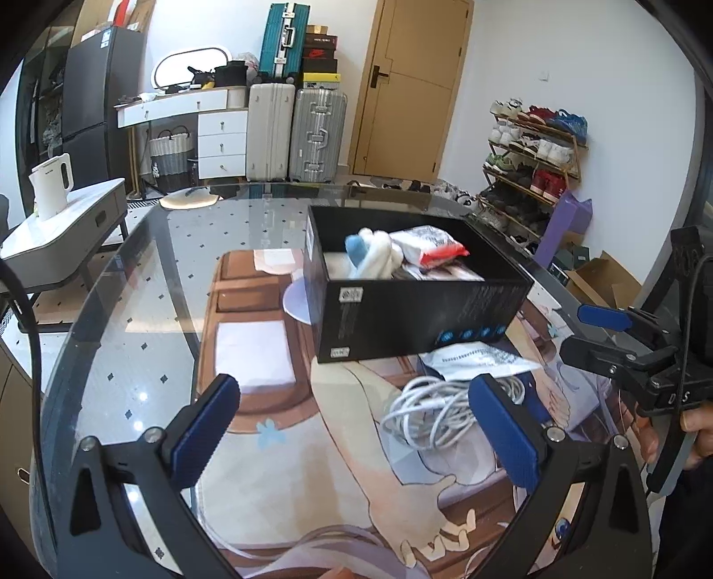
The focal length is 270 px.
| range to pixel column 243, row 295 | 23.7 cm |
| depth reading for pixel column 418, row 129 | 218.4 cm |
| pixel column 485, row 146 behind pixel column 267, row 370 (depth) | 168.5 cm |
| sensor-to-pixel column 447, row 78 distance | 185.6 cm |
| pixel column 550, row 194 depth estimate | 117.4 cm |
